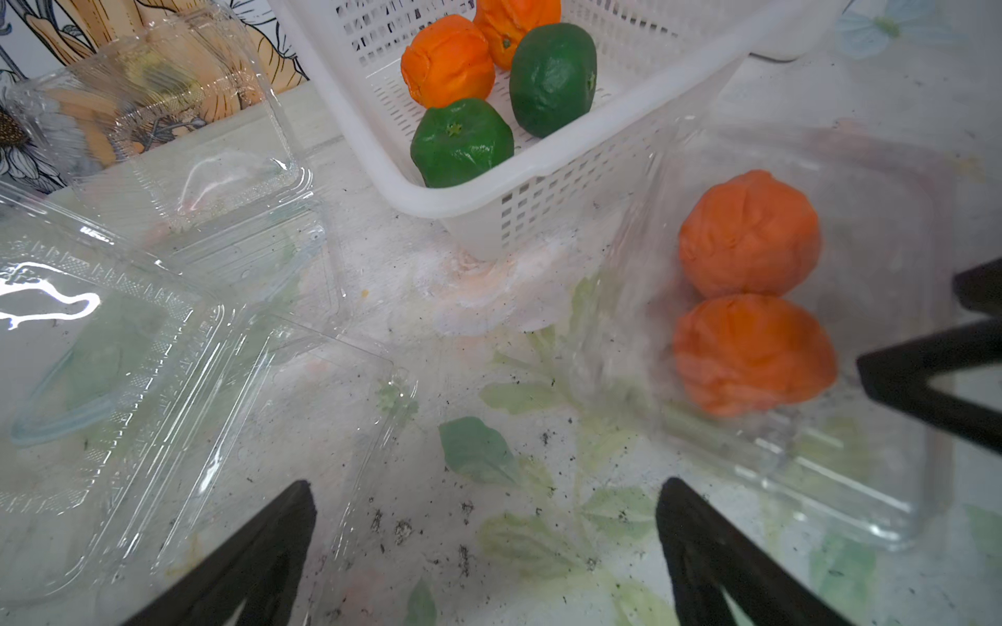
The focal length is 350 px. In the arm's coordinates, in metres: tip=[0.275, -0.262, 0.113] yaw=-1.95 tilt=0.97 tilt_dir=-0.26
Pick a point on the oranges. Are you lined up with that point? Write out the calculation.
Oranges: at (748, 232)
Where the gripper would land, going straight down: (526, 503)
Error right in the image: about 0.126 m
Error up in the image: about 0.115 m
Image right, in the arm's axes = (cos(yaw), sin(yaw)) = (cos(-1.95), sin(-1.95)) = (-0.370, -0.929)
Image up, in the arm's axes = (-sin(yaw), cos(yaw)) = (0.929, -0.370)
Move = error right * image right + error up * image up = 0.126 * (-0.370, -0.929) + 0.115 * (0.929, -0.370) = (0.060, -0.160) m
New position = tip + move = (0.275, -0.262) + (0.060, -0.160) = (0.335, -0.422) m
Length of the move = sqrt(0.060^2 + (-0.160)^2) = 0.171 m
Lined up (within 0.02 m)? 0.171 >= 0.02, so no
